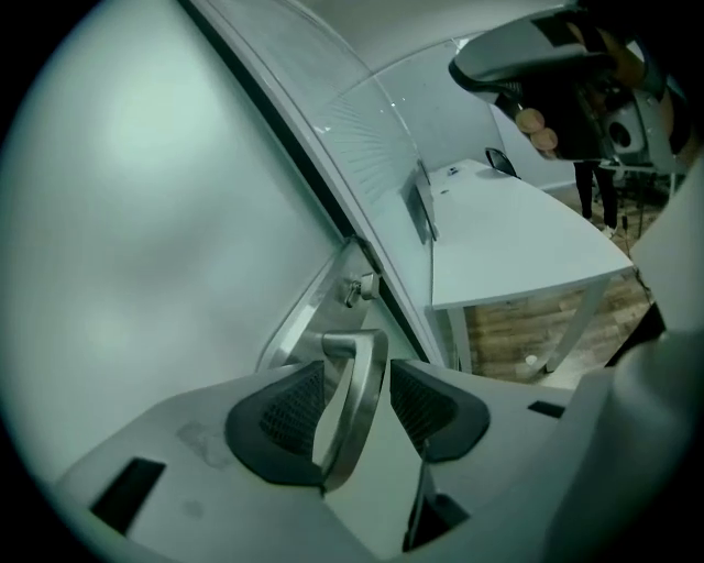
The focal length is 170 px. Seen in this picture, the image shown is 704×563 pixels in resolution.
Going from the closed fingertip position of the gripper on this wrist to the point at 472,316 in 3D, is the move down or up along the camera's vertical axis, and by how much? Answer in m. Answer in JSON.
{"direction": "down", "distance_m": 0.200}

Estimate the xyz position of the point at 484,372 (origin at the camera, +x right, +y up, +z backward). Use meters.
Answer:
(0.738, -0.520, -0.729)

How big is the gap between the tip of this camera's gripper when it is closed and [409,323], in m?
0.20

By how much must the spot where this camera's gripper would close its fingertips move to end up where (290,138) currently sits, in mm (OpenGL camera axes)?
(-77, 211, -33)

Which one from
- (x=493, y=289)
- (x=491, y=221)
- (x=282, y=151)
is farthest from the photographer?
(x=491, y=221)

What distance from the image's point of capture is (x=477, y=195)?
0.76m

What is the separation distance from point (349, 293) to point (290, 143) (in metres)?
0.18

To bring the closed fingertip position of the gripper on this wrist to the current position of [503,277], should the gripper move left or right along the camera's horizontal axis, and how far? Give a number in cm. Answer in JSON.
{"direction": "right", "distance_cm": 39.0}

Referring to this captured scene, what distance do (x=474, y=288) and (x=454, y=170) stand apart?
1.68 meters

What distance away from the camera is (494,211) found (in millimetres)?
577

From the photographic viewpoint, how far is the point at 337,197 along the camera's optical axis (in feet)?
0.59

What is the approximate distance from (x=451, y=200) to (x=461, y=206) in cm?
14.2

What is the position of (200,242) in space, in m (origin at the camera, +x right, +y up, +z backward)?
(-0.106, 0.026, -0.089)

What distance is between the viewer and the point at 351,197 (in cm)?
19.5

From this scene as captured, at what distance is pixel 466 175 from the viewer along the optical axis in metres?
1.11

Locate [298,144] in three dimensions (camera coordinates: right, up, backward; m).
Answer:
(-0.061, 0.150, -0.148)

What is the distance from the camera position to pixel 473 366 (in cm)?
78.6

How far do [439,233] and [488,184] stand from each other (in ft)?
2.13

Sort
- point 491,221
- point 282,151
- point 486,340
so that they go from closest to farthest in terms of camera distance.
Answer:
point 282,151
point 491,221
point 486,340

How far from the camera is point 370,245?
0.686 ft

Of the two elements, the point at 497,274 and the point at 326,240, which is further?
the point at 497,274

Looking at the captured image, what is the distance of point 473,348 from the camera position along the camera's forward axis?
86.5 cm

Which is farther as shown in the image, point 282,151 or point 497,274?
point 497,274

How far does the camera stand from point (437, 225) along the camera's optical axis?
2.401 feet

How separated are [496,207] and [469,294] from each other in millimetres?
553

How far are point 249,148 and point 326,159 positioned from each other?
0.08 metres

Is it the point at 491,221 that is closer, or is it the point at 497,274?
the point at 497,274
